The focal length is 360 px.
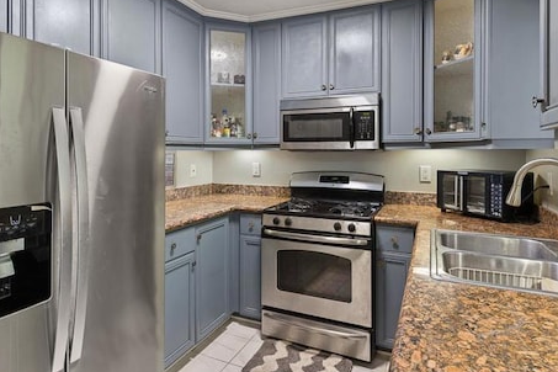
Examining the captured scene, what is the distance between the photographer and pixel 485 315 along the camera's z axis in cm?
100

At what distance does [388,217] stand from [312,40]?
4.59ft

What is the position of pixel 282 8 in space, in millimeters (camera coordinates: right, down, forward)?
(25, -1334, 2637)

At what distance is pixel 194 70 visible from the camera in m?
2.63

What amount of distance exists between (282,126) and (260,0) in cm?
91

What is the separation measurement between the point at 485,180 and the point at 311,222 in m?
1.04

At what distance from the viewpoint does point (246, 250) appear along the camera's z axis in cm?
271

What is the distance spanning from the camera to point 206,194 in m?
3.29

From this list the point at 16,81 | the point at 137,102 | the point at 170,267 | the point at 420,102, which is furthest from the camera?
the point at 420,102

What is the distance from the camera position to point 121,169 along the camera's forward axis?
1362 mm

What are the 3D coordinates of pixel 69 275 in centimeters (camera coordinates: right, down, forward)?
(-67, 28, 114)

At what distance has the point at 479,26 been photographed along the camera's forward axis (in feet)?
6.70

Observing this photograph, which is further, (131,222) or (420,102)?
(420,102)

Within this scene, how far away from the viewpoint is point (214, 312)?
259cm

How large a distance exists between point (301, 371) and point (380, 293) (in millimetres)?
672

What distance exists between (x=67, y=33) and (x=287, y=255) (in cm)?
184

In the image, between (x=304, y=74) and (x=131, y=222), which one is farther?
(x=304, y=74)

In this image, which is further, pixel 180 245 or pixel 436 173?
pixel 436 173

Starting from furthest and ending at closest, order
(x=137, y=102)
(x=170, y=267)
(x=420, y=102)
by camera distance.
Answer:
(x=420, y=102) → (x=170, y=267) → (x=137, y=102)

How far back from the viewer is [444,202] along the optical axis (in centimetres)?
244

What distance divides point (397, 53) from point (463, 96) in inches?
21.5

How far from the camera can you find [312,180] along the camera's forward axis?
3.00 meters

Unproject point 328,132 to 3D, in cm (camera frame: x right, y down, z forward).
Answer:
(35, -39, 262)
